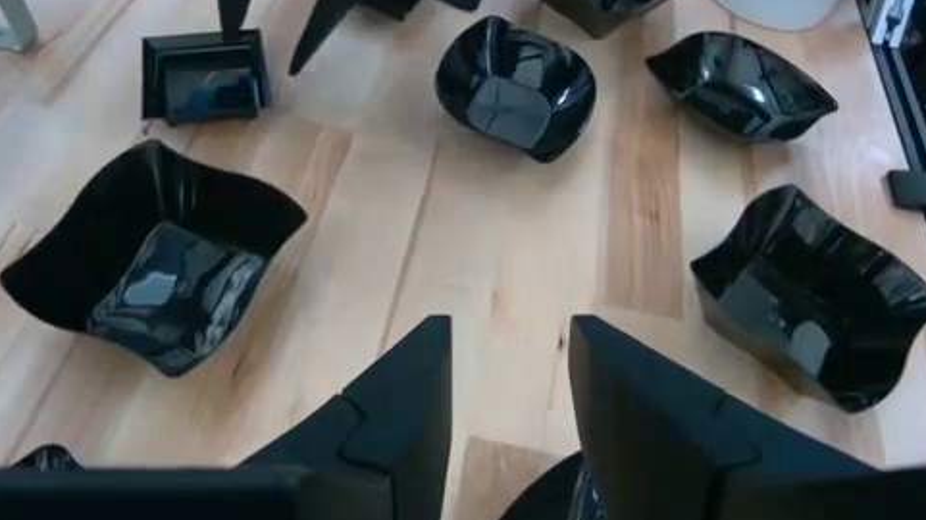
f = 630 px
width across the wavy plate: 0.082 meters
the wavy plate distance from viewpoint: 0.277 meters
